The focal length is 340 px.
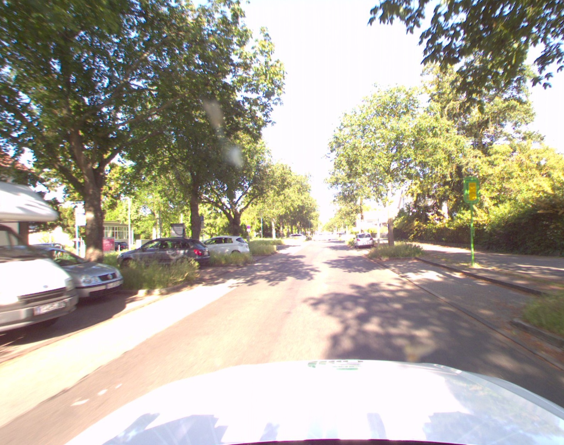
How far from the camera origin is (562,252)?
12.7 metres

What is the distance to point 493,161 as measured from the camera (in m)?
20.3

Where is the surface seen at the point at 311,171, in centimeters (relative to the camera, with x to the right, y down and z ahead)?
(541, -869, 5906)

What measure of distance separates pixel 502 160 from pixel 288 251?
17944 millimetres

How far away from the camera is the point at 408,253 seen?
1805 cm

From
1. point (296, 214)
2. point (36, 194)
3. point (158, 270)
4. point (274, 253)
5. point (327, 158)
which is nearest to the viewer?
point (36, 194)

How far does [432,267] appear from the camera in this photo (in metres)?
13.3

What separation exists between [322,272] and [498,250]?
11.1 m

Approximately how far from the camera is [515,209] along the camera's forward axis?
15.4m

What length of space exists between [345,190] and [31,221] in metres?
32.1

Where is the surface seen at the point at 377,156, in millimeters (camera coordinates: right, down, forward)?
(5790, -3872, 19921)

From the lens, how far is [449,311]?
20.6 feet

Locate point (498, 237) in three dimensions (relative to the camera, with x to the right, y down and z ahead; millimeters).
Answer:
(11743, 812, 17145)

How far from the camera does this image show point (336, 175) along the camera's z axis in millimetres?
36723

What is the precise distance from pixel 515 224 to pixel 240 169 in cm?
1478

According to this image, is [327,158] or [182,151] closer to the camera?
[182,151]

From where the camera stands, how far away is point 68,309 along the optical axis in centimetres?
646

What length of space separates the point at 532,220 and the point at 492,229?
12.1ft

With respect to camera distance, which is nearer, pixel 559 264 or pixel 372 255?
pixel 559 264

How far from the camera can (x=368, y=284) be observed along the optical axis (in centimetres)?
995

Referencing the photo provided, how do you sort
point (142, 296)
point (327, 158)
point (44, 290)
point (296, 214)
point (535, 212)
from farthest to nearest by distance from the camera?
point (296, 214), point (327, 158), point (535, 212), point (142, 296), point (44, 290)

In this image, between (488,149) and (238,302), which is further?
(488,149)

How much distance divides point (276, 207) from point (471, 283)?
39.0 metres
